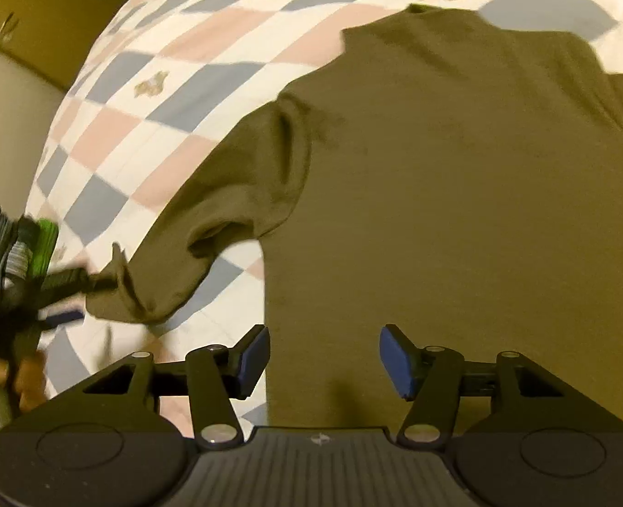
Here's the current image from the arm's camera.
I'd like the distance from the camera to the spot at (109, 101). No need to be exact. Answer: approximately 21 inches
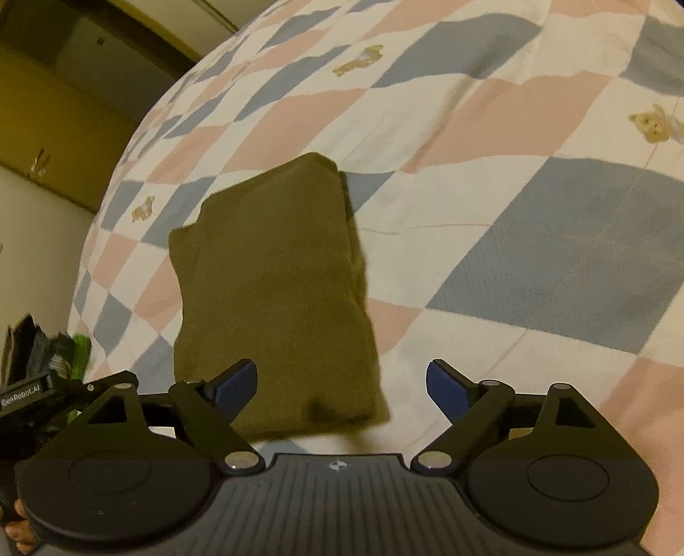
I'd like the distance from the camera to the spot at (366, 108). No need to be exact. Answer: approximately 13 inches
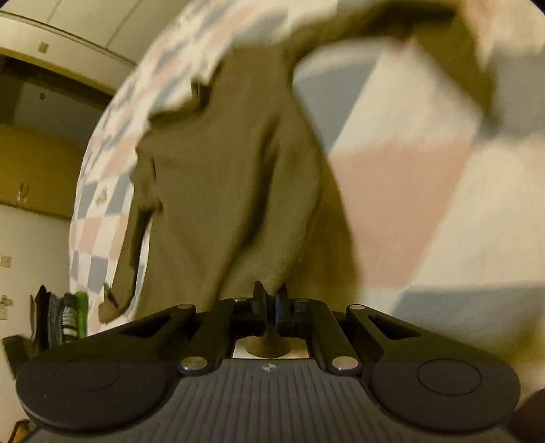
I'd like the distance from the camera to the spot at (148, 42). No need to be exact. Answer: approximately 56 inches
